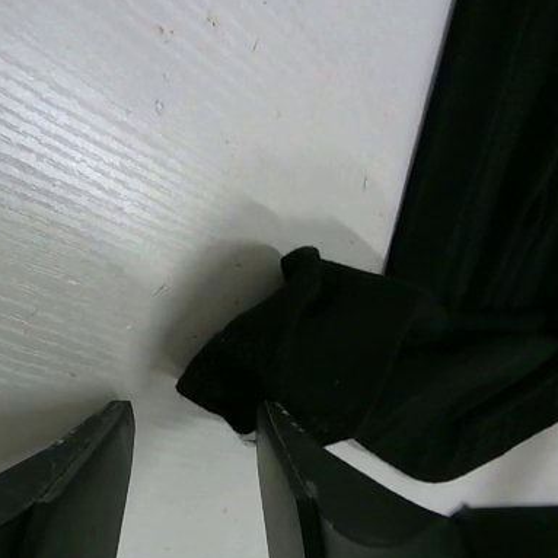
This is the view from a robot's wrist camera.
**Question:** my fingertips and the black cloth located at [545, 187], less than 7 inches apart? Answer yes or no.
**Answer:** No

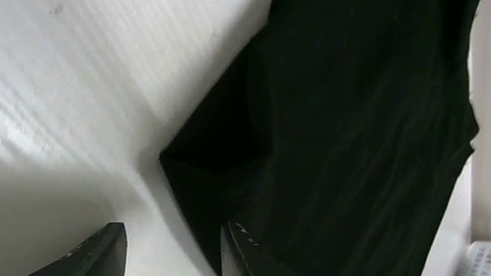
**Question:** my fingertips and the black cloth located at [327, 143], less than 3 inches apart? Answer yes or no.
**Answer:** No

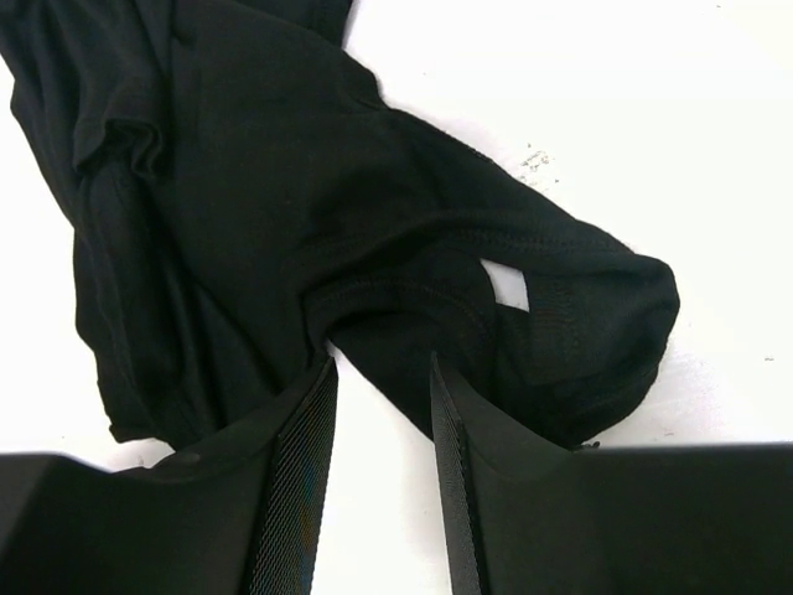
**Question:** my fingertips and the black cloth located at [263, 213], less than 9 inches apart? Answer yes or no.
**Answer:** Yes

